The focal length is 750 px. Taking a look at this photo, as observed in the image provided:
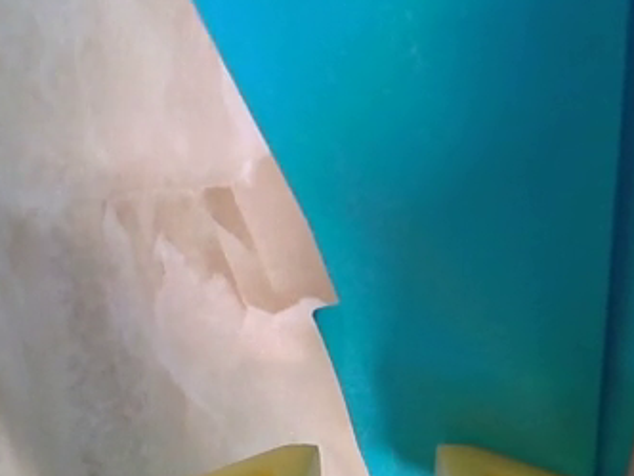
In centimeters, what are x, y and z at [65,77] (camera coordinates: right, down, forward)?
(-5.4, -3.5, 16.6)

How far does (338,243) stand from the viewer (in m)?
0.104

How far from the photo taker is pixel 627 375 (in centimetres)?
7.5

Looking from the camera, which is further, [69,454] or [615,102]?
[69,454]

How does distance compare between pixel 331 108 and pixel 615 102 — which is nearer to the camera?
pixel 615 102

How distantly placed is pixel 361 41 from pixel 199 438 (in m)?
0.090

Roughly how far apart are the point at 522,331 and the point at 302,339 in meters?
0.043

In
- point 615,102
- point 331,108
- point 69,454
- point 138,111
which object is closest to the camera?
point 615,102

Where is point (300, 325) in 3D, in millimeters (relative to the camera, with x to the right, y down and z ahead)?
(-2, 13, 117)

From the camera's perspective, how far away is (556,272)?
0.255 feet

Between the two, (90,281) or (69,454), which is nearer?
(90,281)

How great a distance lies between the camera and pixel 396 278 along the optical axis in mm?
96

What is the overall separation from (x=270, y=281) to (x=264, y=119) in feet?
0.086

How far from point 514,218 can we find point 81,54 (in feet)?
0.364

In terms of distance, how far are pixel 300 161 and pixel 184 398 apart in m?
0.066

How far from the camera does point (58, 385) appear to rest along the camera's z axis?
8.13 inches

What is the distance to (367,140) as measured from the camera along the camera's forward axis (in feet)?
0.311

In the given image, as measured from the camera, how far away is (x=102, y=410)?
0.186 meters

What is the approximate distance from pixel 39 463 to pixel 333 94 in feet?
0.590

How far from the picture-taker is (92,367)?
18.5 centimetres

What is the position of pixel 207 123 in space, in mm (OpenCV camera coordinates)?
(-18, -19, 126)

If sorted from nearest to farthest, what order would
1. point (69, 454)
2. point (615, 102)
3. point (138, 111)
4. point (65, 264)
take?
1. point (615, 102)
2. point (138, 111)
3. point (65, 264)
4. point (69, 454)

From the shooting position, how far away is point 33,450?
23.3cm
